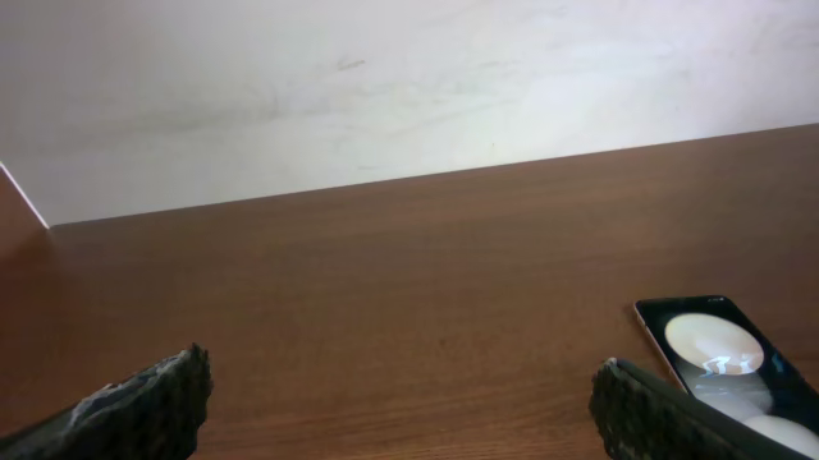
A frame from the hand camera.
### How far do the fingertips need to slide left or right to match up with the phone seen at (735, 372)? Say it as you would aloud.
Right: twenty-one centimetres

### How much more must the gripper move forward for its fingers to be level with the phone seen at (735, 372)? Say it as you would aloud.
Thirteen centimetres

